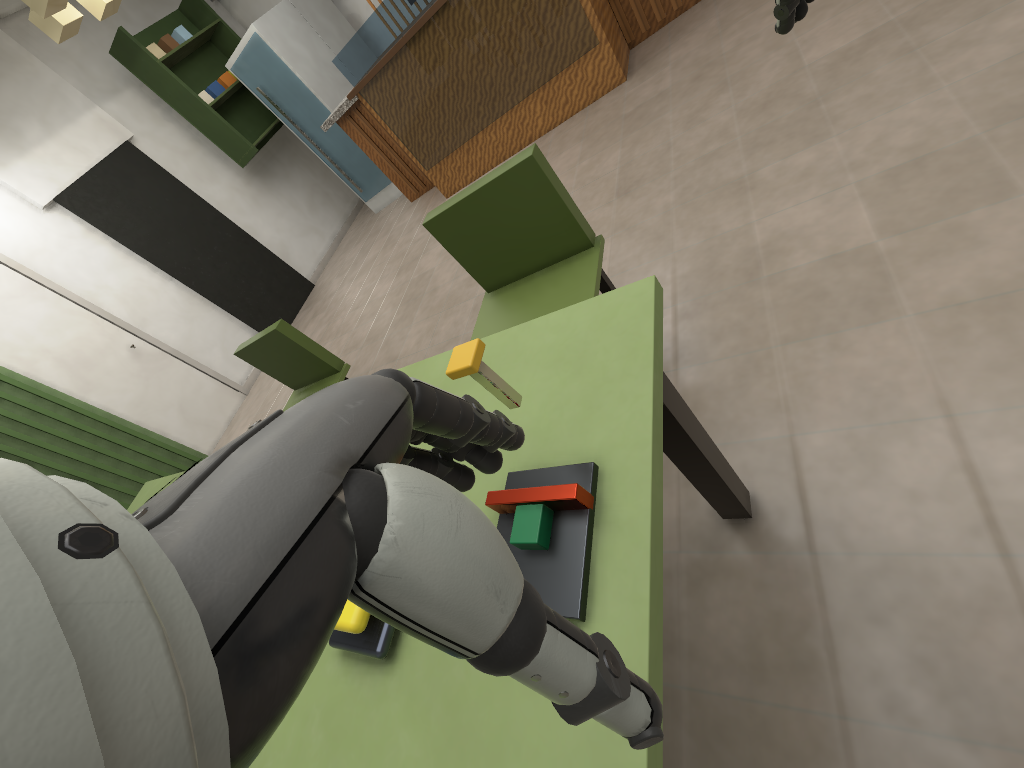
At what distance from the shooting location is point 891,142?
1464mm

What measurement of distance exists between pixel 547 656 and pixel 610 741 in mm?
414

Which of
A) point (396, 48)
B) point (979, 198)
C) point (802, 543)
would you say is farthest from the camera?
point (396, 48)

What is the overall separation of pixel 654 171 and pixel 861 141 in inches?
34.85

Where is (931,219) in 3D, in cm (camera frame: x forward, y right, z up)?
(124.3, 117.5, 46.1)

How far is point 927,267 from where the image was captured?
117.9 centimetres

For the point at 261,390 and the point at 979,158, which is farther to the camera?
the point at 261,390

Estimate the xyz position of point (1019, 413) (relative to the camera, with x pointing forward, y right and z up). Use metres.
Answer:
(0.911, 1.042, -0.061)

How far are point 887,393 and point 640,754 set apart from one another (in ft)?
3.61

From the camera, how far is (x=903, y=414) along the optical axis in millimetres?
1033

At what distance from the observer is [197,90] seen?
464.6 cm

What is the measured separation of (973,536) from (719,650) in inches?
21.33

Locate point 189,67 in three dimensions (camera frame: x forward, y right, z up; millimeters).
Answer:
(4632, -3367, 3304)

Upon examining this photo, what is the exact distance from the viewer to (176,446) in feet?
13.30

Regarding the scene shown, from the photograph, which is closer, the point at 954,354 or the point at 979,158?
the point at 954,354

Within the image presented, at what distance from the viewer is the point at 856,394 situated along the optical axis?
1.12 metres

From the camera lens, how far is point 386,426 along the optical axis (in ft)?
0.30

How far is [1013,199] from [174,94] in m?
6.06

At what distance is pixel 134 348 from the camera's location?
12.987 ft

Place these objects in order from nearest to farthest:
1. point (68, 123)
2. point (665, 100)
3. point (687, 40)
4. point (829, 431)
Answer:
point (829, 431) < point (665, 100) < point (687, 40) < point (68, 123)

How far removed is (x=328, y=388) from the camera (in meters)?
0.10

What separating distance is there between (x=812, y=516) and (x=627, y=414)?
0.76m

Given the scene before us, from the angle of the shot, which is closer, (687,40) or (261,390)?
(687,40)
